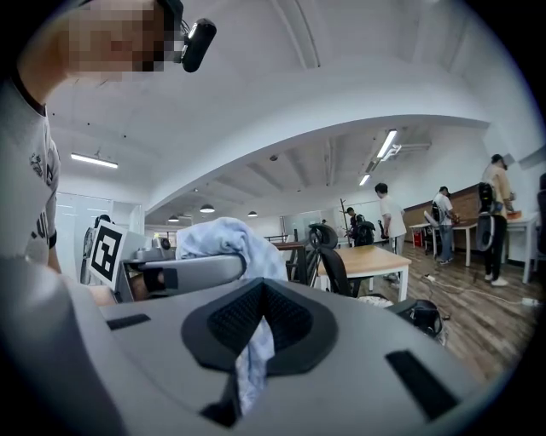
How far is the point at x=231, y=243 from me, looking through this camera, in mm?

Roughly 136 mm

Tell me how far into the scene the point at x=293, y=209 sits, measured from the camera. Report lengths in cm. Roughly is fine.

Roughly 601 cm

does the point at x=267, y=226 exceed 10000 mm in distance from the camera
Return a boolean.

False

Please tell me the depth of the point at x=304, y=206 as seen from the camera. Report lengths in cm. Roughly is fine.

Roughly 596 cm

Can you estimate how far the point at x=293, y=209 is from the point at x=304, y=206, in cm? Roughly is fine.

Roughly 52 cm

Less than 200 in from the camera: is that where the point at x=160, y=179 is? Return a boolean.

True

